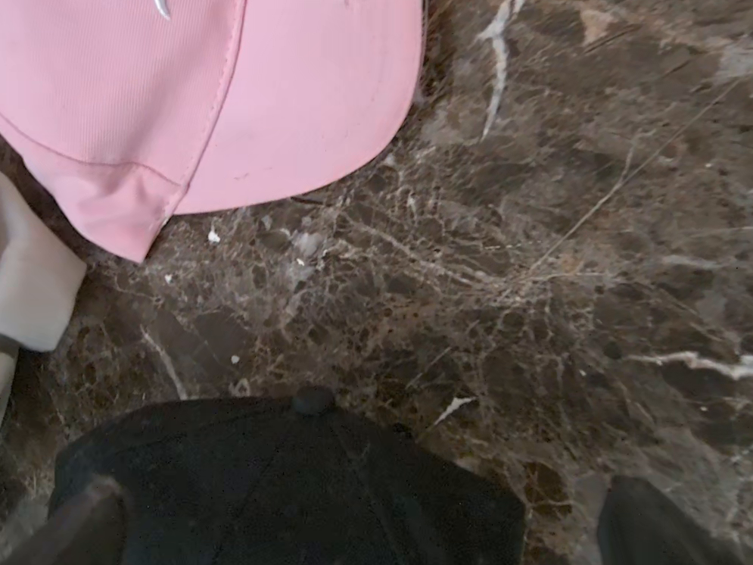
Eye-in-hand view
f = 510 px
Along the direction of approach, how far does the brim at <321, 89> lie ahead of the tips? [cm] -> 15 centimeters.
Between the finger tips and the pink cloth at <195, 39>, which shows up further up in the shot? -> The pink cloth at <195, 39>.
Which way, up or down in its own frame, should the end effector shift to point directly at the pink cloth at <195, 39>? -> Up.
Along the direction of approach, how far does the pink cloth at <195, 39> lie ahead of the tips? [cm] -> 16 centimeters.
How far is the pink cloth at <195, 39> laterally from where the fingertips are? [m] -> 0.07 meters to the left.
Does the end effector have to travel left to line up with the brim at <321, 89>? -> Yes.
